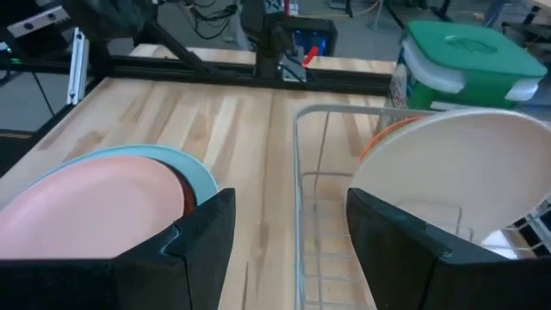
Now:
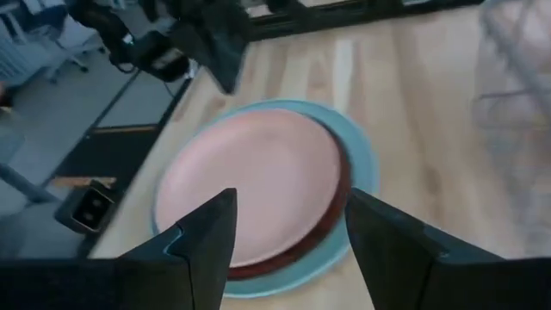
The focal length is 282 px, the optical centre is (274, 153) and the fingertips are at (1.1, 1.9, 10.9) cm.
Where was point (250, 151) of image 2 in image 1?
[113, 194]
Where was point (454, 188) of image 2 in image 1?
[279, 243]
